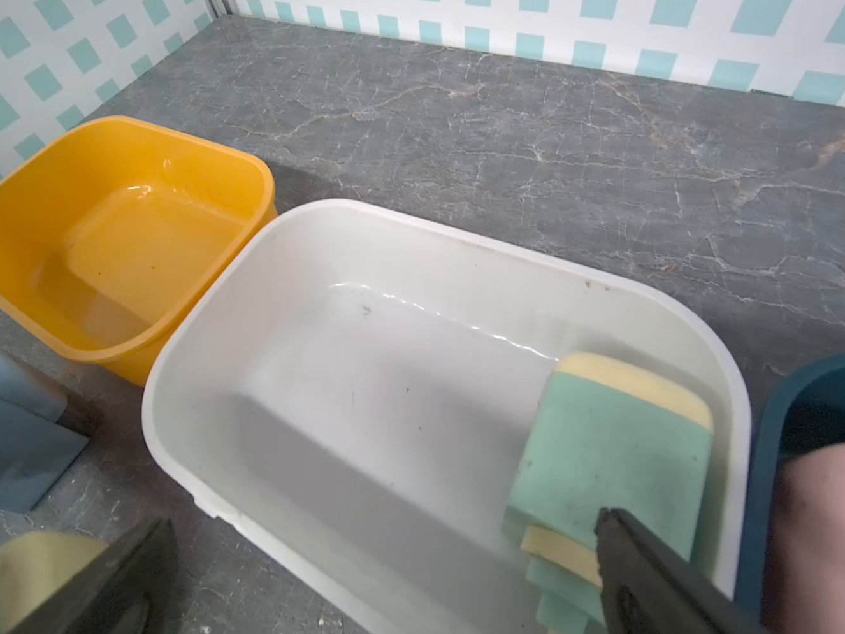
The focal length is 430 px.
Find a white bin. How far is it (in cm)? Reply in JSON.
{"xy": [346, 381], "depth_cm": 26.1}
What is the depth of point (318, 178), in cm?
37.6
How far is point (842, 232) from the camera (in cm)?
25.9
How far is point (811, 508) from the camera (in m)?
0.13
